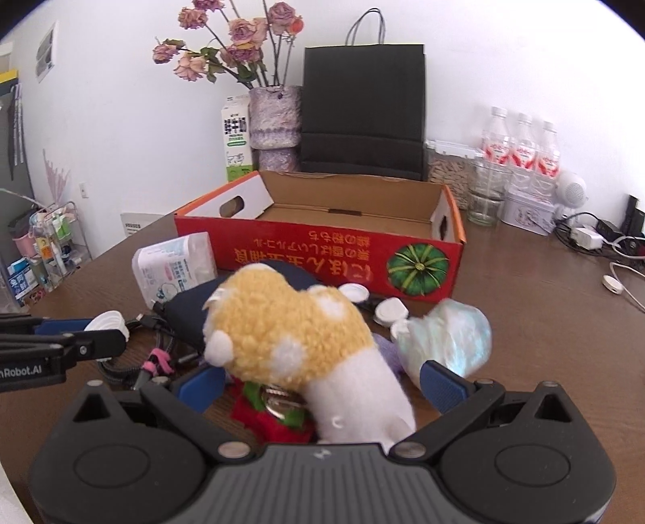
Query: What distance is the point at (x=247, y=275) from the camera at (m)?
Result: Looks like 0.144m.
Query: Along the viewing direction, how far away is the point at (x=174, y=414) (m)?
Result: Estimated at 0.066m.
Query: How far does the point at (x=321, y=352) lie from the point of view of this shot (m)?
Result: Close to 0.151m.
Query: which is deeper the point at (x=218, y=338) or the point at (x=570, y=287)
Result: It's the point at (x=570, y=287).
Query: What's the camera depth reading for the point at (x=240, y=306) (m)?
Result: Somewhere near 0.132m.
Query: What is the depth value of the point at (x=544, y=95) (m)?
Result: About 0.411m.
